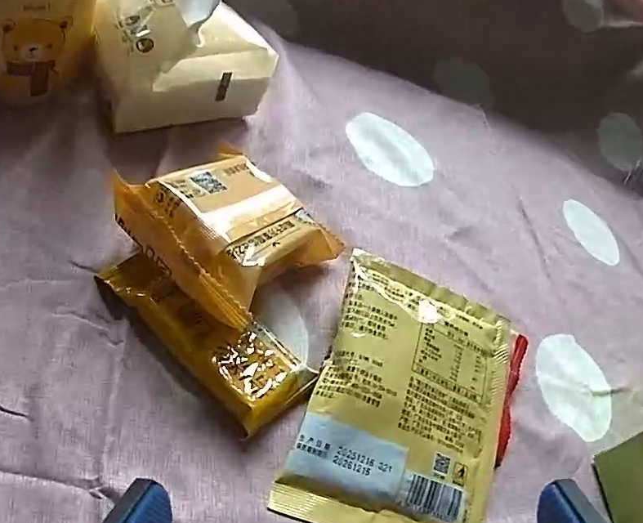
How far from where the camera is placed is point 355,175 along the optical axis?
298 millimetres

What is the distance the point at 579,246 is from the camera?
364mm

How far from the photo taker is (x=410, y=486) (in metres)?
0.177

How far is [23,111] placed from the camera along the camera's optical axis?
0.233 meters

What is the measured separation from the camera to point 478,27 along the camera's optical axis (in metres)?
0.446

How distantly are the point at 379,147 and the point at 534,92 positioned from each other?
0.857ft

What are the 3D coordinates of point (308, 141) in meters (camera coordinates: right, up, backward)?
(-0.008, 0.071, -0.291)

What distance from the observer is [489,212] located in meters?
0.335

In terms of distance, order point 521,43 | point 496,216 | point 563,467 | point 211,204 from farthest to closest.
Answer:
point 521,43
point 496,216
point 563,467
point 211,204

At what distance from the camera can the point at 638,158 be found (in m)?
0.488

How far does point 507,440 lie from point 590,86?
0.445m

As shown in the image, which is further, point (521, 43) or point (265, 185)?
point (521, 43)

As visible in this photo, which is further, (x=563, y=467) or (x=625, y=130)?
(x=625, y=130)

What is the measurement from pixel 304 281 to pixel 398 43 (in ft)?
1.022

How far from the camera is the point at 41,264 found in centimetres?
18.6

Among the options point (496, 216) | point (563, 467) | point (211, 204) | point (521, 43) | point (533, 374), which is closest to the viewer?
point (211, 204)

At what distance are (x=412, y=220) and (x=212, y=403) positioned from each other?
16.7cm

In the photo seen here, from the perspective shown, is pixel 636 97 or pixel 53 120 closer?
pixel 53 120

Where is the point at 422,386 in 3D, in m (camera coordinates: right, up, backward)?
(0.042, -0.051, -0.199)

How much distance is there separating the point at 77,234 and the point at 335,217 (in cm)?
13.0

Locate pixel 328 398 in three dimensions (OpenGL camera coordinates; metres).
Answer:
(0.003, -0.052, -0.187)

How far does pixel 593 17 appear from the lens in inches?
17.93

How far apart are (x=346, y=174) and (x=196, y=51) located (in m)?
0.112
